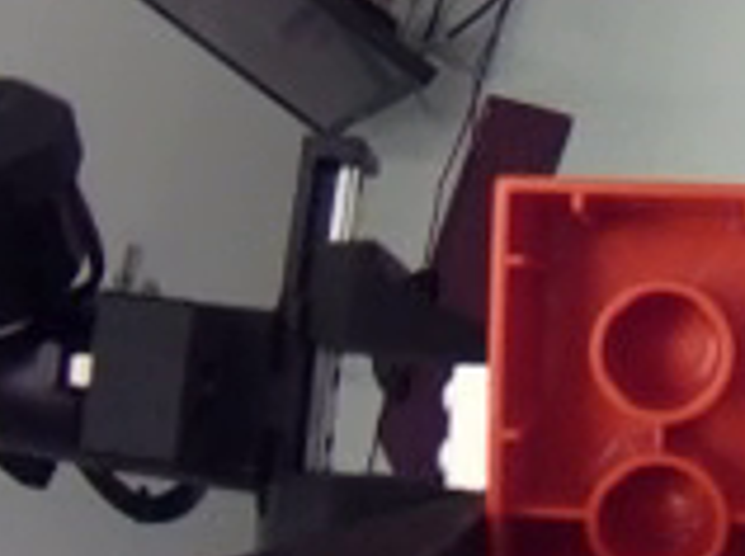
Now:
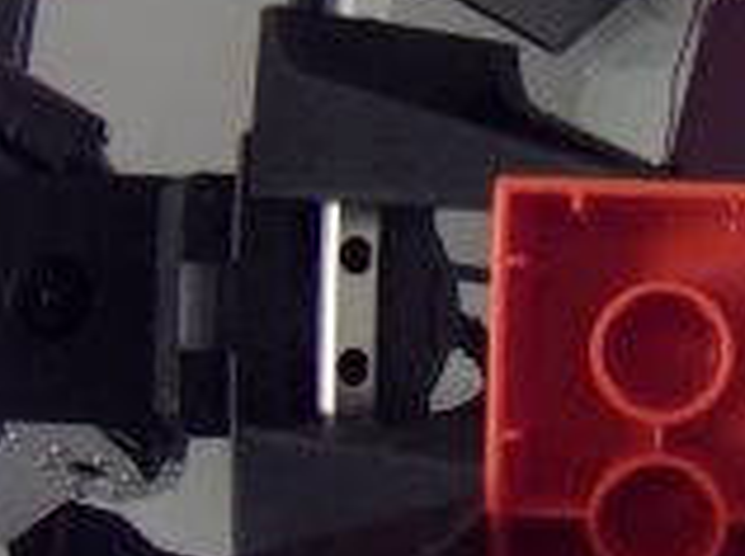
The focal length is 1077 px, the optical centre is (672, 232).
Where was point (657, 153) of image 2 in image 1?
[419, 253]
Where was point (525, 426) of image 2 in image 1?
on the gripper
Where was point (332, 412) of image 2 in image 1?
out of view
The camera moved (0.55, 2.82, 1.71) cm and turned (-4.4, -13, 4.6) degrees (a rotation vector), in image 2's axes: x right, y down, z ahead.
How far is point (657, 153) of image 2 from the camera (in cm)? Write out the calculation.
In image 1: (419, 253)
Lens distortion: small
Without the rotation = (419, 253) rotated by (4.4, 13, -4.6) degrees = (667, 181)
Disparity in y = 181 - 153 = 28 px
Pixels from centre = 181 - 232 = -51 px
Depth = (focal length · move down - pixels from centre · move ahead) / disparity = (1077 · 2.82 - (-51) · 1.71) / 28 = (3037.14 - (-87.21)) / 28 = 3124.35 / 28 = 111.6 cm
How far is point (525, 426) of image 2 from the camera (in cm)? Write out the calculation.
In image 1: it moves with the camera, so can't triangulate
Estimated depth ≈ 10.5 cm
